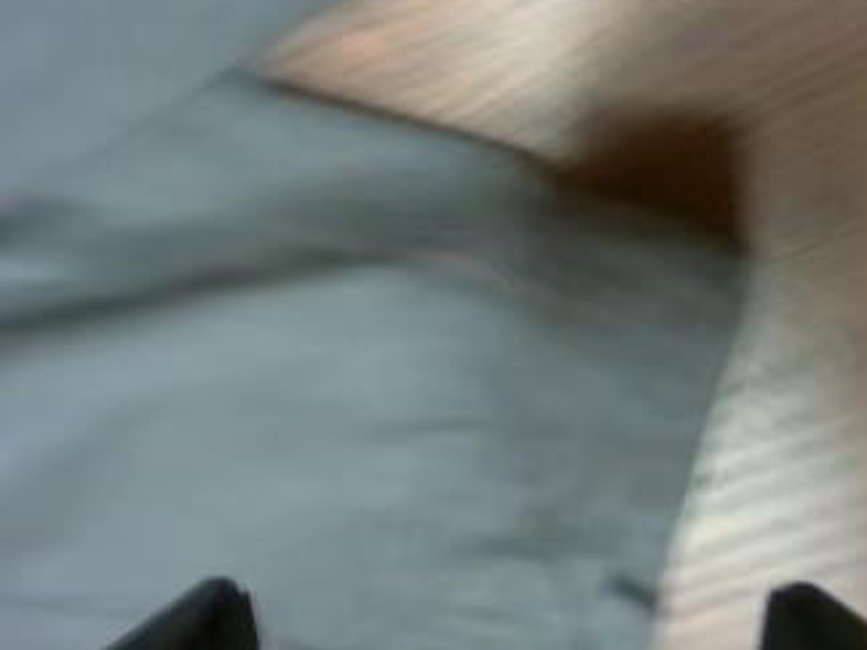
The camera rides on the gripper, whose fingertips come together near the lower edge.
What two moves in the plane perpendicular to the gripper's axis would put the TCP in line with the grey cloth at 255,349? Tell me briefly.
The gripper should go 71 millimeters left and 39 millimeters down.

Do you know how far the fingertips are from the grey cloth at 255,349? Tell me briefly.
164 millimeters.

